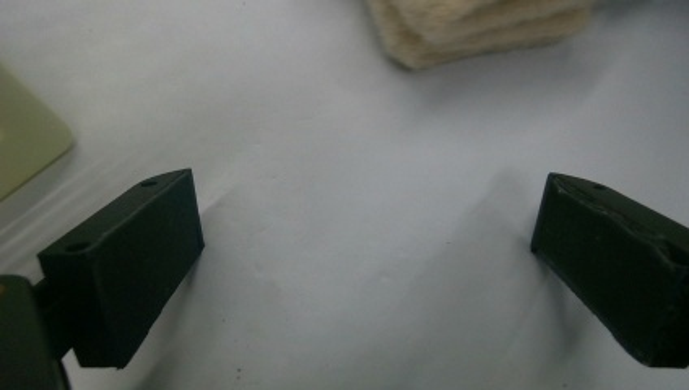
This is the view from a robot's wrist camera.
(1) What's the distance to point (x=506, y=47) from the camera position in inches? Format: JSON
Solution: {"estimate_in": 5.0}
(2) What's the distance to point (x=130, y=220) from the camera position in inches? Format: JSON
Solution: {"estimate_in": 2.5}
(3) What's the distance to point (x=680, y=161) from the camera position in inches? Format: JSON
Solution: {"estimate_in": 4.4}
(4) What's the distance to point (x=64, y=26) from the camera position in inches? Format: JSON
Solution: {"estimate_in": 5.0}
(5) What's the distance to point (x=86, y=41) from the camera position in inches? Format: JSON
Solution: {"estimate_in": 4.9}
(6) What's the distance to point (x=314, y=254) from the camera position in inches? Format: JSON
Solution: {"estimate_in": 3.8}
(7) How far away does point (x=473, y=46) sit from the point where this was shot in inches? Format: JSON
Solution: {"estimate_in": 4.7}
